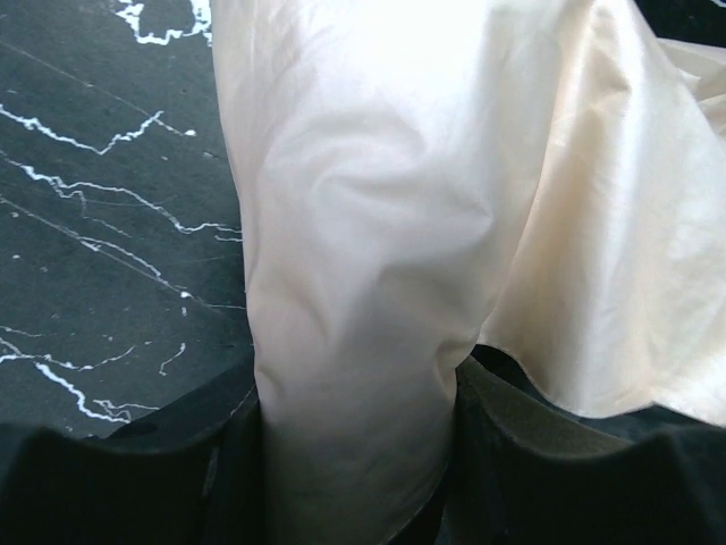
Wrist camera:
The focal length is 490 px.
So how far away from us is the spot at (216, 246) in this picture? Round it. 0.15 metres.
how far between the spot at (216, 246) and the spot at (167, 149)
Round it. 0.03 metres.
What's the camera's distance to the spot at (167, 149)? Round it. 0.14 metres.
Given the spot at (640, 229) and the spot at (438, 107), return the one farther from the camera. The spot at (640, 229).
How far off is the spot at (640, 229) from the spot at (438, 107)? Round it. 0.08 metres.
Let me know the depth of the spot at (343, 522). Round it. 0.11 metres.
Please report the distance between the lens and the spot at (238, 343). Round it. 0.16 metres.
